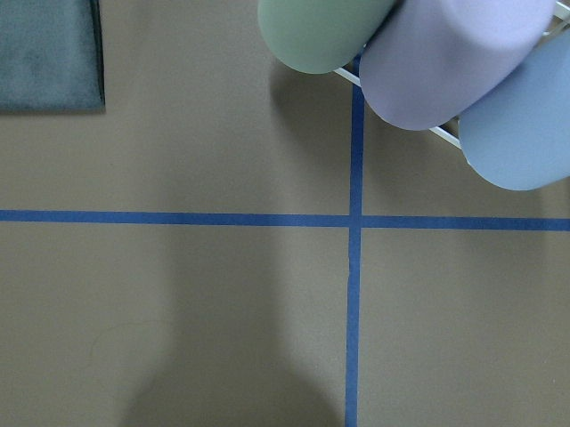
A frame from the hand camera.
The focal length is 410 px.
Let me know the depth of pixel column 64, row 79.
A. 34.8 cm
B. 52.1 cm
A
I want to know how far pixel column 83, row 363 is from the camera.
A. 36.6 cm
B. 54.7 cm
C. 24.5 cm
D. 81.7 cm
A
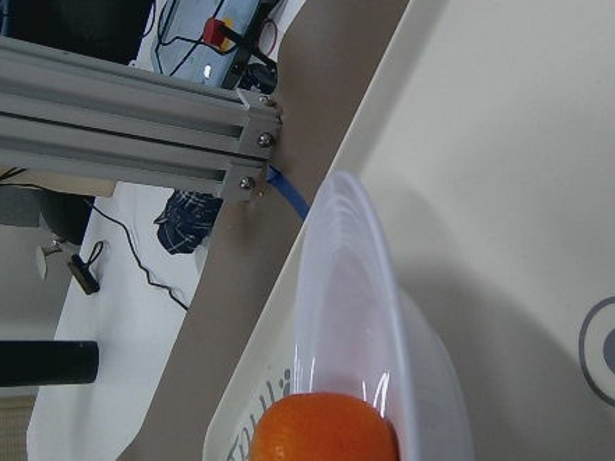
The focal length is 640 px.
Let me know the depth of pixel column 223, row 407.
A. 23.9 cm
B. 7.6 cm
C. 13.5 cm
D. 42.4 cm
D
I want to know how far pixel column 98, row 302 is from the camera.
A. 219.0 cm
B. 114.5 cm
B
